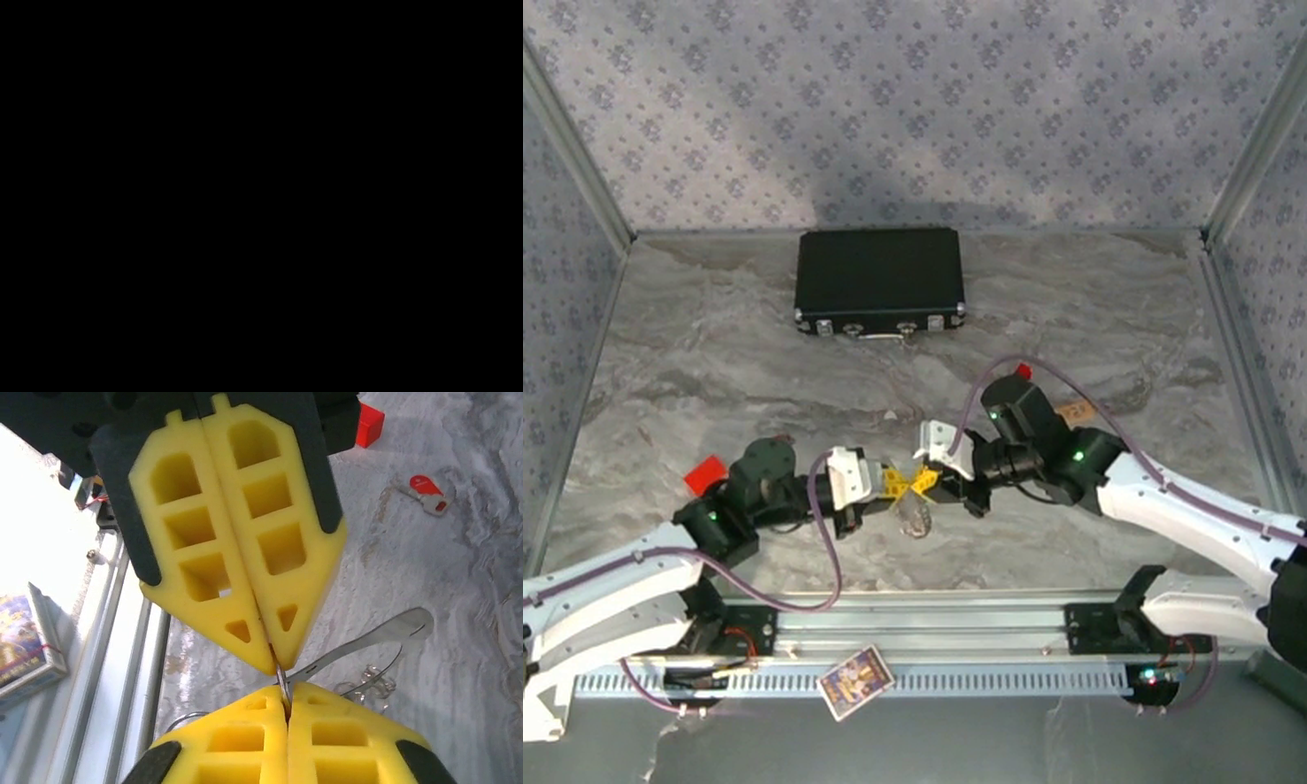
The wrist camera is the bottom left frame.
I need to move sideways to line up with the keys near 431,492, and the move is 0.146 meters to the right.
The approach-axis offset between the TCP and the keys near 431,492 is 0.274 meters.
